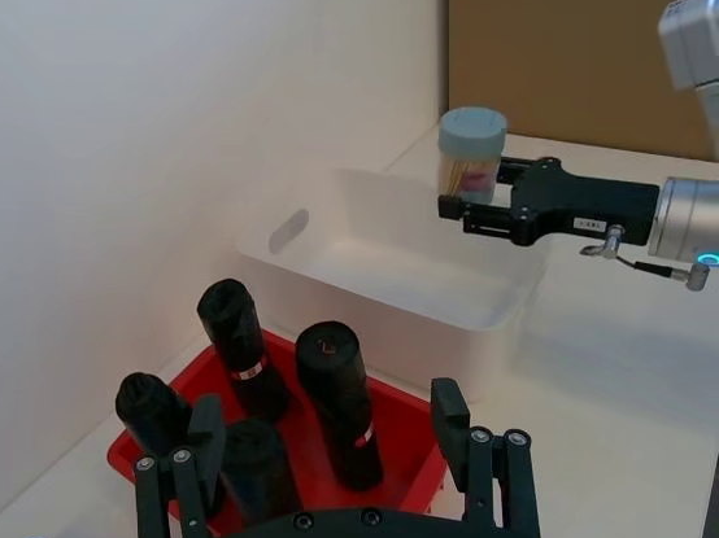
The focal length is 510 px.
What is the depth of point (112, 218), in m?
0.486
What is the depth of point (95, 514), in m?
0.458
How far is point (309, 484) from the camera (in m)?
0.445
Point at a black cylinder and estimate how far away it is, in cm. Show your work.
Pixel: (327, 353)
Edges: (316, 412), (371, 399)
Span in the image = sqrt((371 - 316)^2 + (412 - 399)^2) = 57 px
Actual span ≈ 4.2 cm
Distance = focal length * actual span / span in the image = 510 * 4.2 / 57 = 37.6 cm
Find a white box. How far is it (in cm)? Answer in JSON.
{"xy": [357, 249], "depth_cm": 69.1}
